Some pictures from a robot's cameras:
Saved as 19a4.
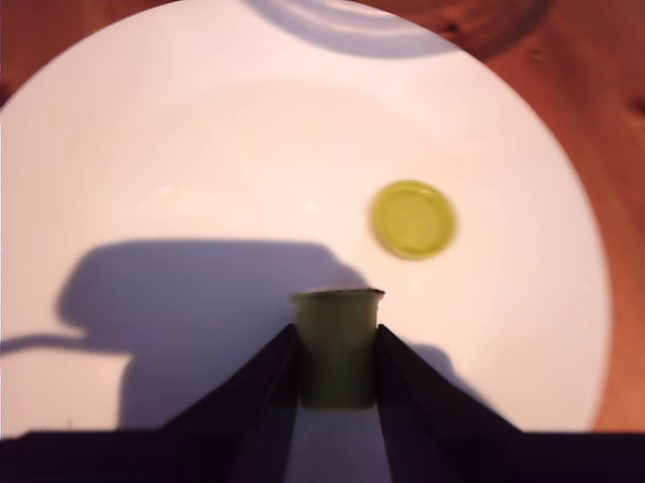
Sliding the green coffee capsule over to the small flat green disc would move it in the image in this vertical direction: up.
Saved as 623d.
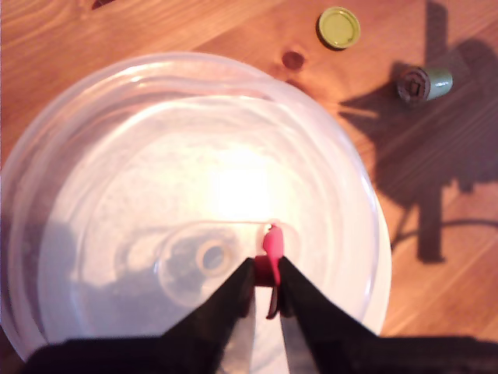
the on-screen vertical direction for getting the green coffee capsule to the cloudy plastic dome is down
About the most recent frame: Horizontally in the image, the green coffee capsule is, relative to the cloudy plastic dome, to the right.
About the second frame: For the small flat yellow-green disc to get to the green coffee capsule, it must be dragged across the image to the right.
